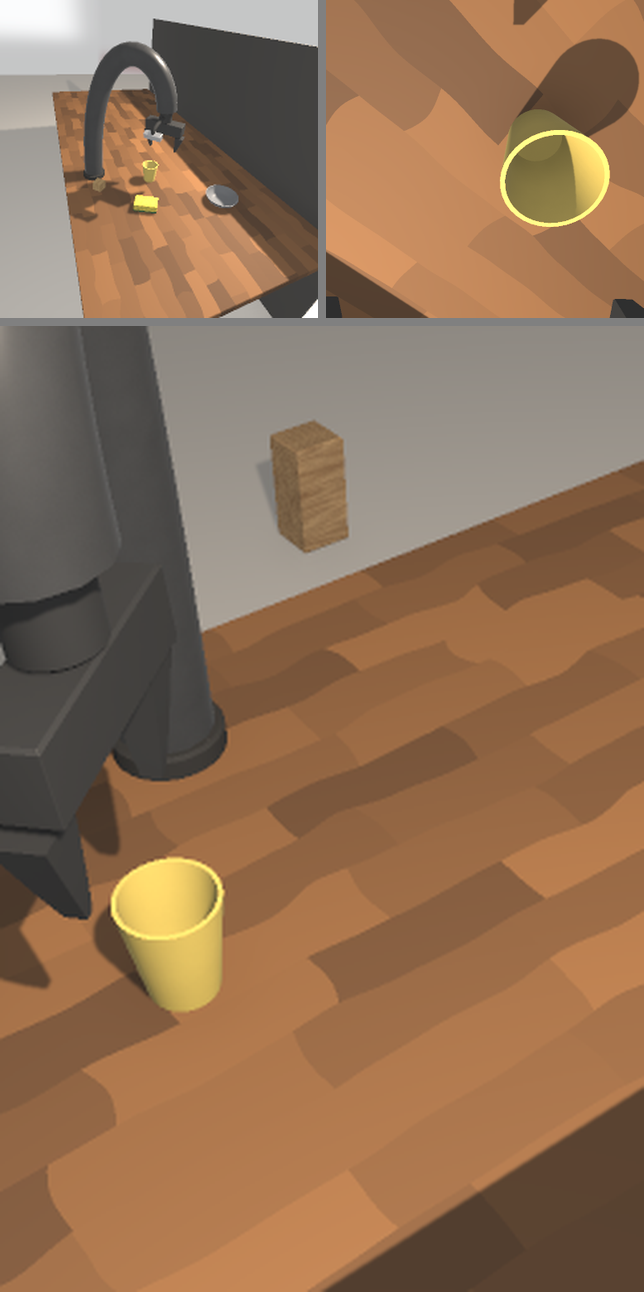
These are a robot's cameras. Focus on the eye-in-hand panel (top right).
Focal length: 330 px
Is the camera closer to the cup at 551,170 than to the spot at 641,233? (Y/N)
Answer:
Y
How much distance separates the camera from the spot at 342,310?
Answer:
0.354 meters
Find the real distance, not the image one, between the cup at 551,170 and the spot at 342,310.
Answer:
0.269 meters
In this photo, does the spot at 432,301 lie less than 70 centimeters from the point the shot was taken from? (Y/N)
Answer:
Y
